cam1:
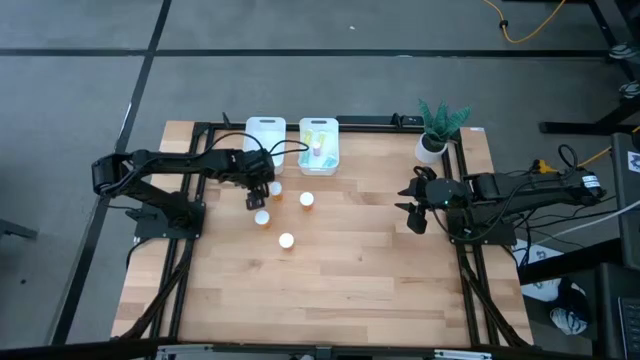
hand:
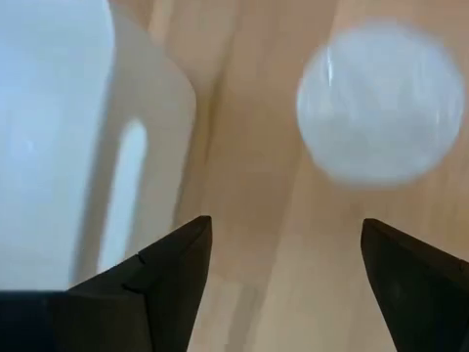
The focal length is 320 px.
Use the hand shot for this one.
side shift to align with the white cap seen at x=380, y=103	right 2.3 centimetres
